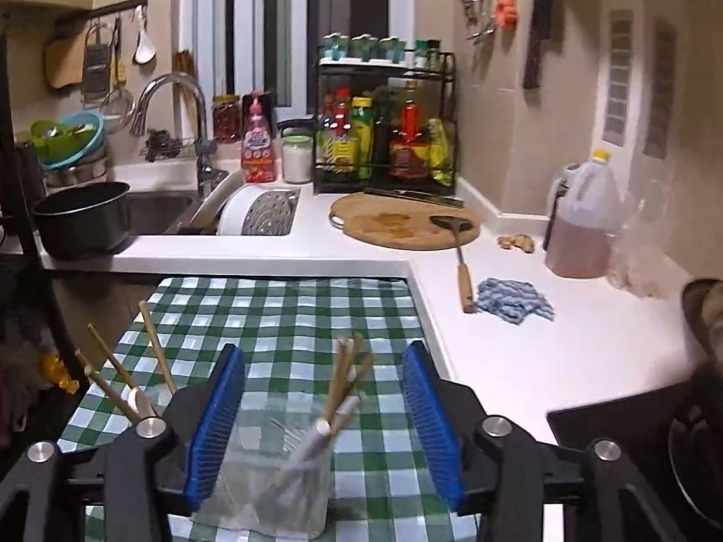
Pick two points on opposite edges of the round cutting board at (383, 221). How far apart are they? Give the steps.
Physical size ≈ 33.7 cm
Opposite edges: (330, 214), (478, 234)
Apparent size = √((478 - 330)² + (234 - 214)²) = 149 px
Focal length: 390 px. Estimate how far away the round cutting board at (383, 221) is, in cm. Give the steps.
Distance from the camera = focal length × physical size / apparent size = 390 × 33.7 / 149 = 88.2 cm
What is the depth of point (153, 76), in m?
1.10
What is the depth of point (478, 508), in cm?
6.2
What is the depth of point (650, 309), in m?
0.54
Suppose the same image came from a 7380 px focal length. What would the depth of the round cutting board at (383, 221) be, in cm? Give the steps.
Distance from the camera = focal length × physical size / apparent size = 7380 × 33.7 / 149 = 1669.2 cm
